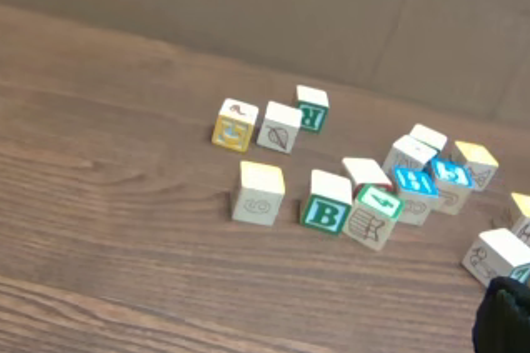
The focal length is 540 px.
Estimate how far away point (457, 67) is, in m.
0.61
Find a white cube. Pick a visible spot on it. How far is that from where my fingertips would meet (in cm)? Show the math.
Where the fingertips would meet: at (182, 308), depth: about 9.5 cm
White cube: at (502, 257), depth: about 36.0 cm
Ahead = object depth - fingertip depth = 36.0 - 9.5 = 26.5 cm
Right of the fingertips: about 21.2 cm
Down from the fingertips: about 6.0 cm
Total distance = sqrt(ahead^2 + right^2 + down^2) = sqrt(26.5^2 + 21.2^2 + 6.0^2) = 34.5 cm
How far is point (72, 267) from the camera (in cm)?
31.6
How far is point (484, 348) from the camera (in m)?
0.08
